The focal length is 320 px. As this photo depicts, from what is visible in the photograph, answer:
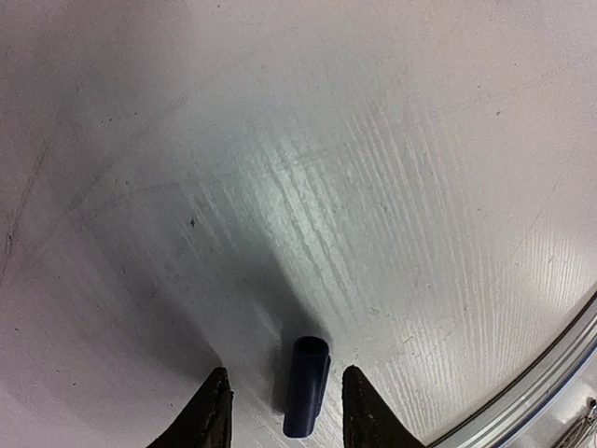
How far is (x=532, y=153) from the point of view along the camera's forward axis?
102mm

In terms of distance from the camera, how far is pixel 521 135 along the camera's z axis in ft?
0.32

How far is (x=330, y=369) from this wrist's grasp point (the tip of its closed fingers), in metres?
0.02

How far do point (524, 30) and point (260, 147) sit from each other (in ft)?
0.38

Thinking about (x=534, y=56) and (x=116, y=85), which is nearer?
(x=116, y=85)

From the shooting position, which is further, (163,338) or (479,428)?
(479,428)

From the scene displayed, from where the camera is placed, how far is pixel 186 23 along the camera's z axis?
6.3 cm

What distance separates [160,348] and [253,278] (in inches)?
1.46

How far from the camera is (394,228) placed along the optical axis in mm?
93

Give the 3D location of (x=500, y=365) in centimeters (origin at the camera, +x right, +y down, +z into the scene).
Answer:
(12.4, 8.7, 14.5)

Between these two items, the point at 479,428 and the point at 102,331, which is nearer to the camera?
the point at 102,331

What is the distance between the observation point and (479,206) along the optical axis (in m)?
0.10

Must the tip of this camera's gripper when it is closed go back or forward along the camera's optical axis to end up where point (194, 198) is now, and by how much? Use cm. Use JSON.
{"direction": "back", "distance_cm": 1.8}

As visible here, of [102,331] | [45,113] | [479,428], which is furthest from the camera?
[479,428]

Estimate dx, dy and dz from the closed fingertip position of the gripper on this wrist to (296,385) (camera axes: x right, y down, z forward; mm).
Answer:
(1, 3, 2)

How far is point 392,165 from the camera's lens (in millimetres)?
87

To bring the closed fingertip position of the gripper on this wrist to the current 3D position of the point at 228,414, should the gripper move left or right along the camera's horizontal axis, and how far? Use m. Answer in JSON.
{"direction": "left", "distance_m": 0.020}

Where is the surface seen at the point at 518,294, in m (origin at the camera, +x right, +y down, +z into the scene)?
(0.113, 0.038, 0.126)

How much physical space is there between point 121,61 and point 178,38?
0.048 feet

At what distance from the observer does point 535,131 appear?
100 millimetres

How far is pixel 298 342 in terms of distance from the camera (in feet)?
0.32

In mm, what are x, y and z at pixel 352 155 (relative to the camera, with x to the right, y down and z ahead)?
(16, -17, 83)

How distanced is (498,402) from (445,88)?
0.662ft

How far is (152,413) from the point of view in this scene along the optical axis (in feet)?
0.30

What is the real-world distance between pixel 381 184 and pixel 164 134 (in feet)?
0.20

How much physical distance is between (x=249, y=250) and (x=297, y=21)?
0.06 metres

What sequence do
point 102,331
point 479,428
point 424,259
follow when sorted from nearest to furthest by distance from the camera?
point 102,331
point 424,259
point 479,428
